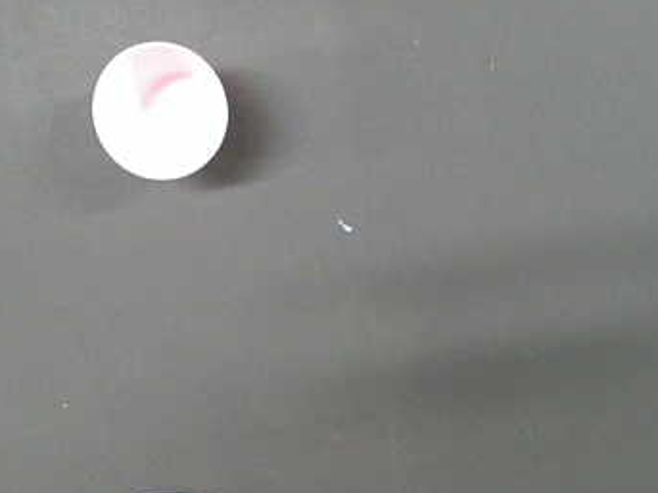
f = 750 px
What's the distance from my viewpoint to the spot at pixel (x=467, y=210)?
around 20.6 in
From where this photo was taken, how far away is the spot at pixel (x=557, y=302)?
around 21.2 in
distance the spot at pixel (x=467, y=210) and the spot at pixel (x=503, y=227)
around 1.1 in
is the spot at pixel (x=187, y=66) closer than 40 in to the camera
yes
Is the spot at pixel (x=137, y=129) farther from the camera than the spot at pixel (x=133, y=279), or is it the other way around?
the spot at pixel (x=133, y=279)
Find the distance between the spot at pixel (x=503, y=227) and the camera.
around 20.7 in
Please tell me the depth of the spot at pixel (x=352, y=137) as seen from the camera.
around 20.1 in
